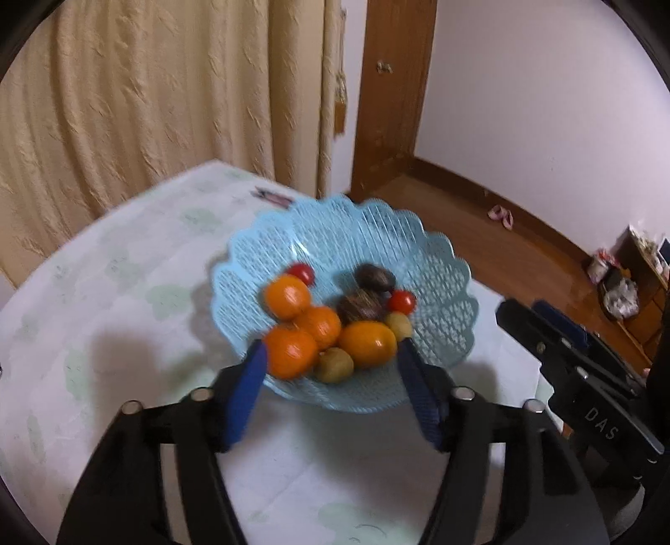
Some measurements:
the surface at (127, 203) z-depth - 34 centimeters
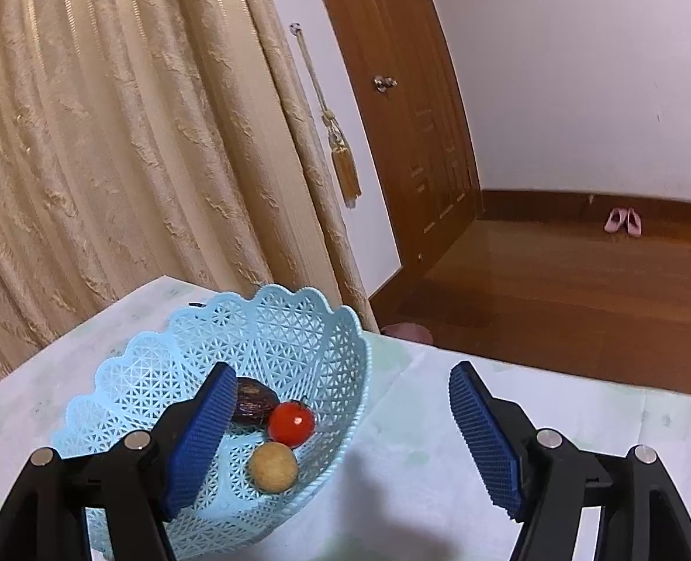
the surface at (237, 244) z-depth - 87 centimeters
